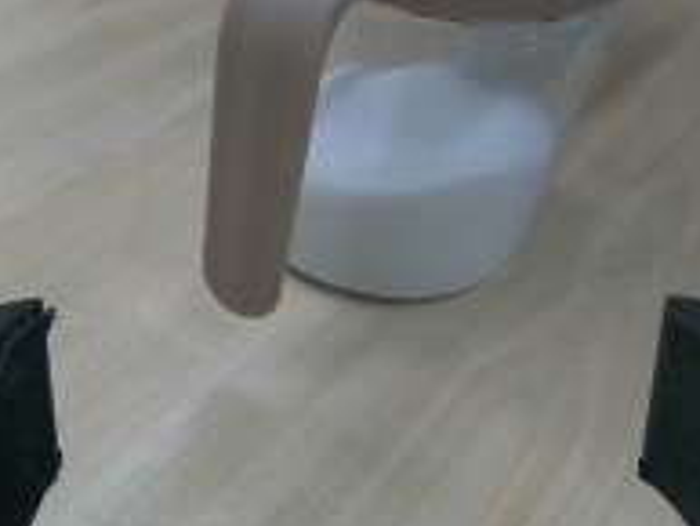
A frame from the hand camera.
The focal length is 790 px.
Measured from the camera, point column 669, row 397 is 9.2 cm away.
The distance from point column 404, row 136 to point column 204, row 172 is 7.8 cm.
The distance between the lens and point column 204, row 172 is 22.2 cm.
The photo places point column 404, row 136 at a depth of 16.3 cm.
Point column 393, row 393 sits 17.8 cm from the camera.
